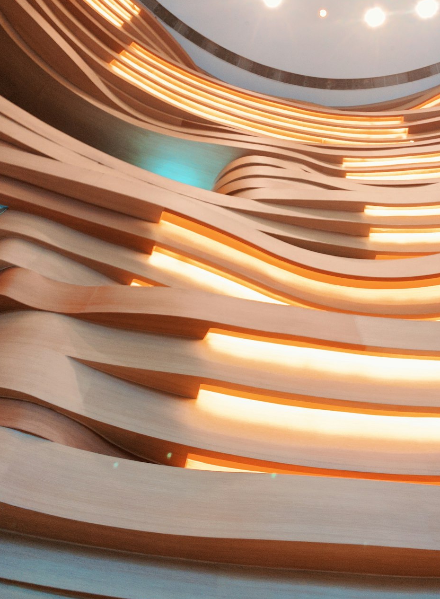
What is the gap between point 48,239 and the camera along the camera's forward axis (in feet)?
9.56

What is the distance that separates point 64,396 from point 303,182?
379 cm

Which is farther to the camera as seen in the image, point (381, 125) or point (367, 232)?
point (381, 125)

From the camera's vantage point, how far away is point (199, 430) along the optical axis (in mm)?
2301

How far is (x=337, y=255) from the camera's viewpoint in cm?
440

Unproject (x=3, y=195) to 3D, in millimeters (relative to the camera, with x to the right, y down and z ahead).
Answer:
(-1154, -556, 2937)

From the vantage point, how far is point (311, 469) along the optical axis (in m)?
2.24

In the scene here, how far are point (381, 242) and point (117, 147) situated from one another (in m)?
3.33

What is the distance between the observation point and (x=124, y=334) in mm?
2588

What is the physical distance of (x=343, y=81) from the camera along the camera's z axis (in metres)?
10.8

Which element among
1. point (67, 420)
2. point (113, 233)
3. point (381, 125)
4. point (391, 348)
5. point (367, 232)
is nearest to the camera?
point (67, 420)

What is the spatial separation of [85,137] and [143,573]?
5.29 meters

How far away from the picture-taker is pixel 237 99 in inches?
293

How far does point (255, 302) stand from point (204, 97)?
521 cm

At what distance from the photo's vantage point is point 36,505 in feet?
5.86

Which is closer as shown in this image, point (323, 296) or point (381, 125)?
point (323, 296)

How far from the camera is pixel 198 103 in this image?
6895mm

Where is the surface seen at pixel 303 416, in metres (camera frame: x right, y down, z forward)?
(0.38, 0.53, 2.48)

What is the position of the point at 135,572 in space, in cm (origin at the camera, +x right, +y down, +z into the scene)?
(-28, 89, 179)

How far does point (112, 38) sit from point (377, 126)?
3.64 m

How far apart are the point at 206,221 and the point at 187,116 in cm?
343

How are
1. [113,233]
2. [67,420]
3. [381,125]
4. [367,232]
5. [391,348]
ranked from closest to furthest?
[67,420]
[391,348]
[113,233]
[367,232]
[381,125]

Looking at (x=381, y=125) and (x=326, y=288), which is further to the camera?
(x=381, y=125)
